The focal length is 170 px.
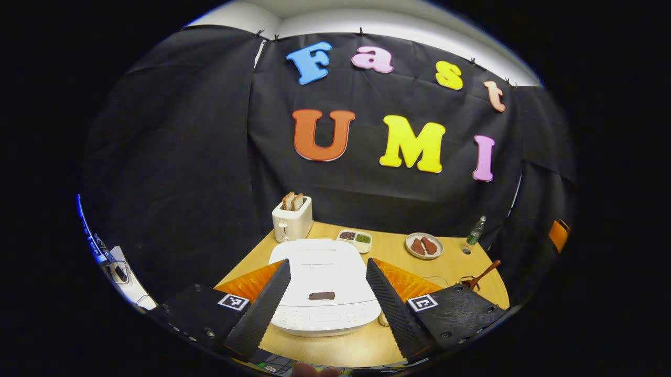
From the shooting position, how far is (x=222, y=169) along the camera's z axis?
0.69 meters

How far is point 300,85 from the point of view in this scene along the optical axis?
68.7cm

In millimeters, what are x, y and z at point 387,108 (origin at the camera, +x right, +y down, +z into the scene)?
(256, -454, 685)

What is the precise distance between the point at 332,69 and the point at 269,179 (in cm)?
76.8

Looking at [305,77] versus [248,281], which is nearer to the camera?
[248,281]

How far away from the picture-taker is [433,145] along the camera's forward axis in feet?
2.28

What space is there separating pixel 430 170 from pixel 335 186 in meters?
0.49

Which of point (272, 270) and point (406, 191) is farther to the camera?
point (406, 191)

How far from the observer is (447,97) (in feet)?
1.91

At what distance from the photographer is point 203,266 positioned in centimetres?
63.2

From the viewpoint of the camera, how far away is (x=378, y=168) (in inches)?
31.01

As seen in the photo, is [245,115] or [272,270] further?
[245,115]

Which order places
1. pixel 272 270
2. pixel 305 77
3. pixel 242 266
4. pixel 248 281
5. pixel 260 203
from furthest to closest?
pixel 260 203, pixel 305 77, pixel 242 266, pixel 272 270, pixel 248 281

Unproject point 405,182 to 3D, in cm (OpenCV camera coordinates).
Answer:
(35.4, -4.9, 78.1)

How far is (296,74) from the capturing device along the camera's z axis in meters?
0.67

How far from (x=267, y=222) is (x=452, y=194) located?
3.575ft

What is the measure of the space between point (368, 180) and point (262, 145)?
58.4 centimetres

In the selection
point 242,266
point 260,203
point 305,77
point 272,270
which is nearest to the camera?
point 272,270

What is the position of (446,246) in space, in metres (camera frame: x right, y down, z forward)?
(0.534, 0.302, 0.627)

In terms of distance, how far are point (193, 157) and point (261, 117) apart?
0.42 m

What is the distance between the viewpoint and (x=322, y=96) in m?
0.70

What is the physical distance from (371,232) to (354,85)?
824 mm

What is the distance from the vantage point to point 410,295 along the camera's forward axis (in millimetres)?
77
